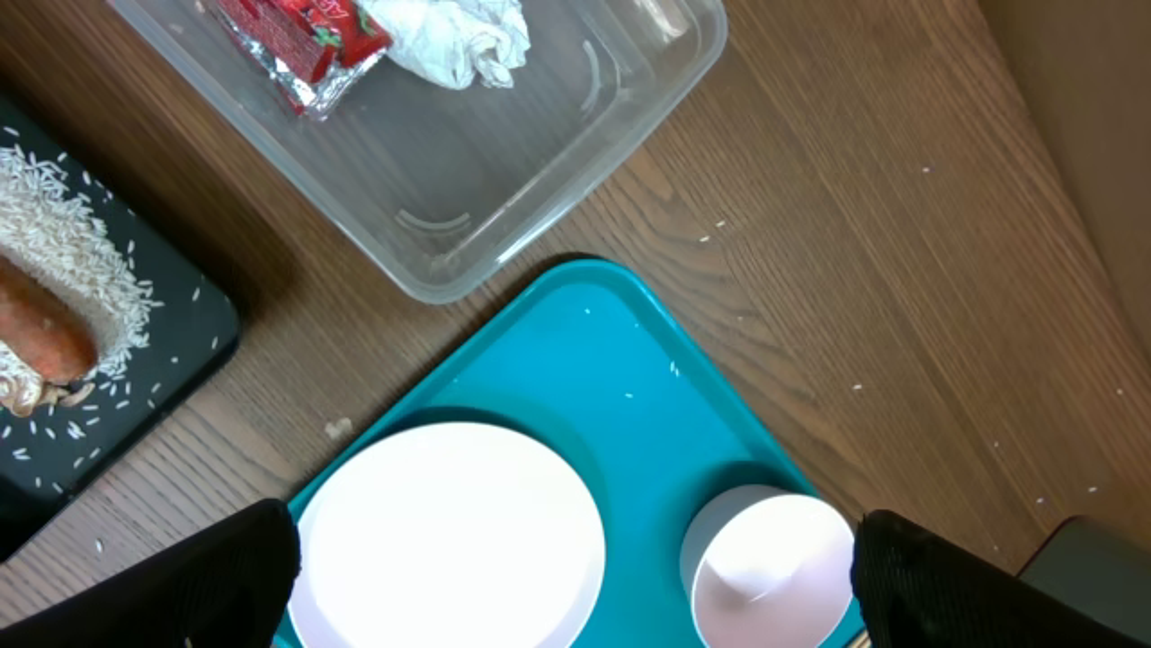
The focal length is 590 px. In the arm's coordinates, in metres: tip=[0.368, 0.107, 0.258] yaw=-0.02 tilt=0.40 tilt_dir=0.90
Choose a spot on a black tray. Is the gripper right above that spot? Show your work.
Black tray: at (193, 324)
Going straight down, the gripper lands at: (465, 323)
Error right in the picture ≈ -0.139 m
Error up in the picture ≈ 0.003 m
Picture right, in the arm's axes = (cos(yaw), sin(yaw)) = (cos(-0.02), sin(-0.02)) = (1.000, -0.020)
Picture up, in the arm's axes = (-sin(yaw), cos(yaw)) = (0.020, 1.000)
Move = error right × picture right + error up × picture up = -0.139 × (1.000, -0.020) + 0.003 × (0.020, 1.000) = (-0.139, 0.006) m
Target = tip + move = (0.368, 0.107) + (-0.139, 0.006) = (0.229, 0.113) m
Distance to move = √((-0.139)² + 0.006²) = 0.139 m
Lined up (within 0.02 m)? 0.139 ≥ 0.02, so no
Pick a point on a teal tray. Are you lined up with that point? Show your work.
Teal tray: at (581, 369)
Going straight down, the gripper lands at: (465, 323)
Error right in the picture ≈ 0.071 m
Error up in the picture ≈ -0.031 m
Picture right, in the arm's axes = (cos(yaw), sin(yaw)) = (cos(-0.02), sin(-0.02)) = (1.000, -0.020)
Picture up, in the arm's axes = (-sin(yaw), cos(yaw)) = (0.020, 1.000)
Move = error right × picture right + error up × picture up = 0.071 × (1.000, -0.020) + (-0.031) × (0.020, 1.000) = (0.070, -0.032) m
Target = tip + move = (0.368, 0.107) + (0.070, -0.032) = (0.438, 0.075) m
Distance to move = √(0.070² + (-0.032)²) = 0.077 m
Lined up (within 0.02 m)? 0.077 ≥ 0.02, so no
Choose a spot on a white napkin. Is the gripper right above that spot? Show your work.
White napkin: at (461, 36)
Going straight down, the gripper lands at: (465, 323)
Error right in the picture ≈ -0.004 m
Error up in the picture ≈ 0.144 m
Picture right, in the arm's axes = (cos(yaw), sin(yaw)) = (cos(-0.02), sin(-0.02)) = (1.000, -0.020)
Picture up, in the arm's axes = (-sin(yaw), cos(yaw)) = (0.020, 1.000)
Move = error right × picture right + error up × picture up = -0.004 × (1.000, -0.020) + 0.144 × (0.020, 1.000) = (-0.001, 0.144) m
Target = tip + move = (0.368, 0.107) + (-0.001, 0.144) = (0.367, 0.251) m
Distance to move = √((-0.001)² + 0.144²) = 0.144 m
Lined up (within 0.02 m)? 0.144 ≥ 0.02, so no
